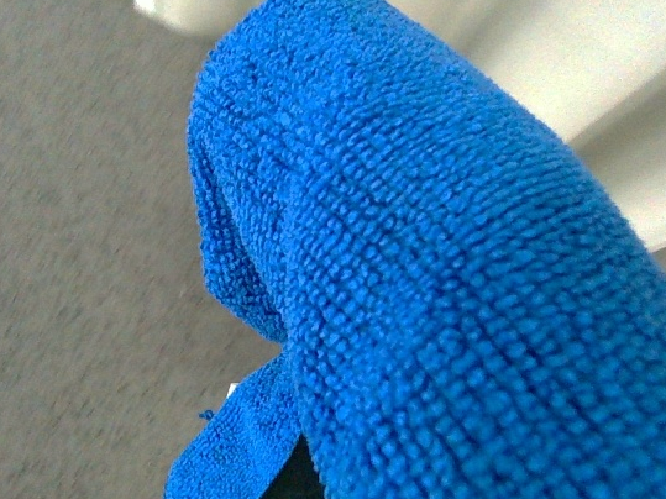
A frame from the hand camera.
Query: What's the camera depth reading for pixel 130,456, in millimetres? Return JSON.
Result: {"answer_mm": 306}
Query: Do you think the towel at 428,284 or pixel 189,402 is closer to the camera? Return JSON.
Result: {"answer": "towel at 428,284"}
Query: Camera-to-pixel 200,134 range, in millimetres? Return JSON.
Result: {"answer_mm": 92}
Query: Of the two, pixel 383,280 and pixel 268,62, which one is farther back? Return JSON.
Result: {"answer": "pixel 268,62"}
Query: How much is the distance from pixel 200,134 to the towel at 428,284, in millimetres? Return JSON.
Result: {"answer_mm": 54}
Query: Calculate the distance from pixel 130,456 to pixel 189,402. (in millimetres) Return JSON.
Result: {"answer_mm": 47}
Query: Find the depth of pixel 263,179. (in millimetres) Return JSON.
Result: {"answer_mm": 80}
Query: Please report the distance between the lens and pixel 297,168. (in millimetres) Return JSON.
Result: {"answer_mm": 76}
